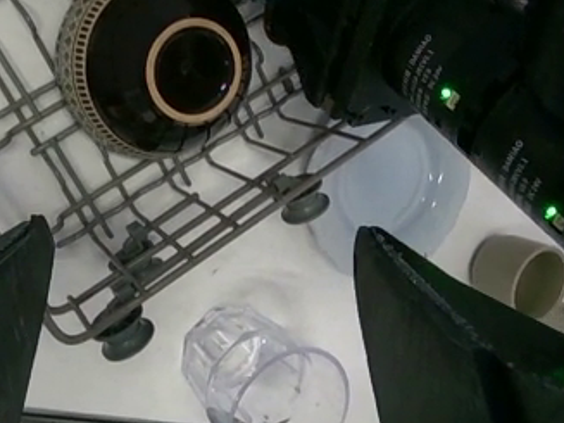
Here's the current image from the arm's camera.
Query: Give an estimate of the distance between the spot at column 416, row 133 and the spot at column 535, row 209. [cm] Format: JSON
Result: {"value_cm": 27.0}
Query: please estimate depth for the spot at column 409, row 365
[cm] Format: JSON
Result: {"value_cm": 10.8}
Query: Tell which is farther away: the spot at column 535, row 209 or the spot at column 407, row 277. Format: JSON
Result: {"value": "spot at column 535, row 209"}
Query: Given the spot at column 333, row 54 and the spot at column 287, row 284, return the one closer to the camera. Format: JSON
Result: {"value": "spot at column 333, row 54"}
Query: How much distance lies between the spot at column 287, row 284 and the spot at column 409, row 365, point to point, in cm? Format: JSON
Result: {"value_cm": 38.6}
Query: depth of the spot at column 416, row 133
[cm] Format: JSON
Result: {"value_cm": 50.7}
